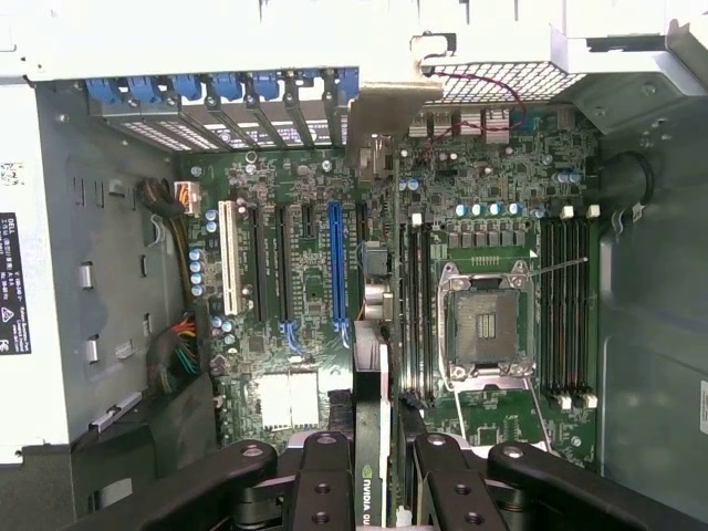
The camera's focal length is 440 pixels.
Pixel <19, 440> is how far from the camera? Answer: 19.9 cm.
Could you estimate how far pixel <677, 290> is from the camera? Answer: 25.7 cm.
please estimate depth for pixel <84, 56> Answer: 18.1 cm.
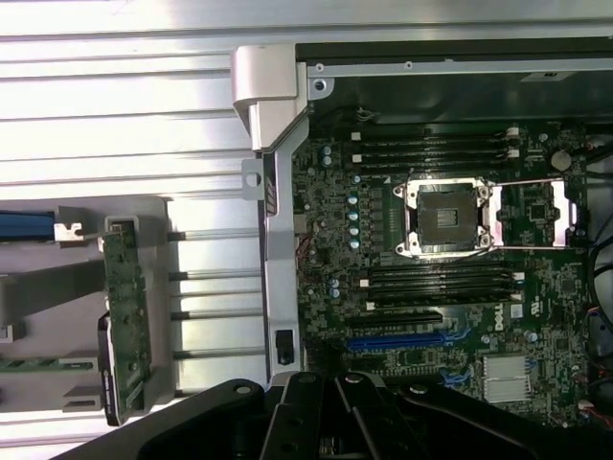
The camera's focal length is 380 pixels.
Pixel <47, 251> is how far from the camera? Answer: 36.5 cm.
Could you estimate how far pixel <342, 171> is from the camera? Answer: 35.8 cm.
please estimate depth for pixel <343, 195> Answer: 35.9 cm.
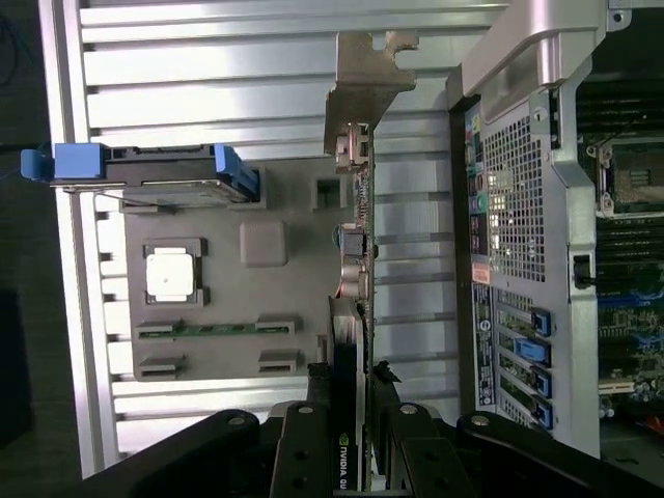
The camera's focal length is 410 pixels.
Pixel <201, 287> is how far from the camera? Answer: 38.7 cm.
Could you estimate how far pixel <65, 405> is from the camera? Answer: 127.0 cm.
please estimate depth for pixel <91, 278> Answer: 39.7 cm.
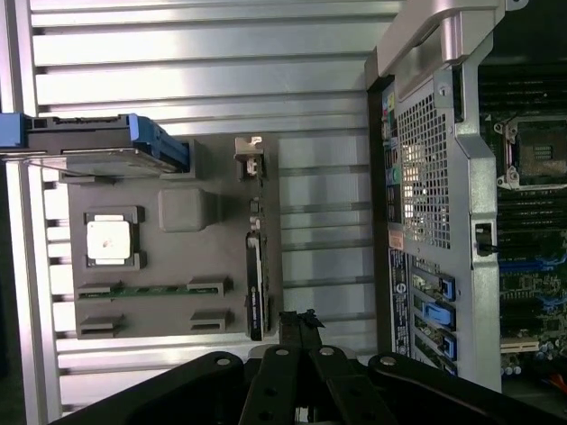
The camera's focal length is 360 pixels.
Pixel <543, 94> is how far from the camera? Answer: 36.3 cm.
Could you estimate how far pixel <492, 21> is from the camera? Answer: 21.3 cm.
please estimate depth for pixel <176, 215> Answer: 22.9 cm.
